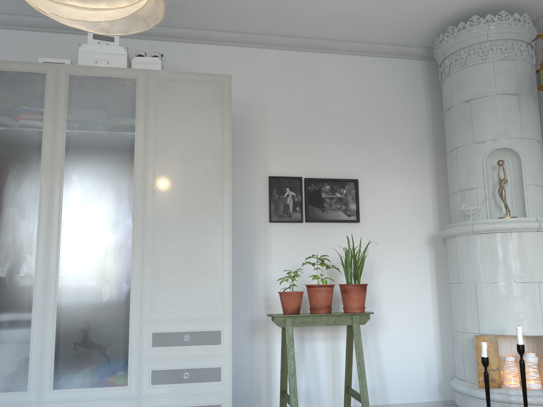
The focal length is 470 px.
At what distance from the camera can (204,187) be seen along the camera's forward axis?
263 centimetres

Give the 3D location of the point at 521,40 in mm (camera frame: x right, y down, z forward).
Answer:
(1686, -1162, 3171)

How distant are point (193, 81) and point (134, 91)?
3.63m

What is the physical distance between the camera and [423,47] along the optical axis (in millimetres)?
3760

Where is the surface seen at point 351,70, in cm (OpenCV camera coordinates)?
(63, -112, 372)

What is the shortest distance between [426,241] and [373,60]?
1.50 m

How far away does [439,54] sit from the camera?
349cm

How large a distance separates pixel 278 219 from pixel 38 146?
3.78 m

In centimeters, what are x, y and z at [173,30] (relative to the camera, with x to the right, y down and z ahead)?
(-71, -132, 342)

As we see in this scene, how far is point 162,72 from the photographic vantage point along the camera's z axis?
106 inches

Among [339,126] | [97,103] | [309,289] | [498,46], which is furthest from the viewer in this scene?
[97,103]

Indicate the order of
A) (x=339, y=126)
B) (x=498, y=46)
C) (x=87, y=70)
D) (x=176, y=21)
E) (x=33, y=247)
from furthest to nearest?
(x=33, y=247) → (x=339, y=126) → (x=176, y=21) → (x=498, y=46) → (x=87, y=70)

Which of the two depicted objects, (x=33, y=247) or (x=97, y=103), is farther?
(x=97, y=103)

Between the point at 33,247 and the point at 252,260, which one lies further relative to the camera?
the point at 33,247

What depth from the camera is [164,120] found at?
265 centimetres

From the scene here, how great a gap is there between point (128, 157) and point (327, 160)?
2853 mm

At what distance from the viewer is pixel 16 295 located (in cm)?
498

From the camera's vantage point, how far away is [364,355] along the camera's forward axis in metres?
3.41

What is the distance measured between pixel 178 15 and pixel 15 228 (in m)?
3.08

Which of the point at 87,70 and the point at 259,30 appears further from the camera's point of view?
the point at 259,30

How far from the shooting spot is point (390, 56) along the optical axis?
3.78m

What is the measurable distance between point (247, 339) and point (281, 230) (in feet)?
2.63

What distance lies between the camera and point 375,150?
366 centimetres
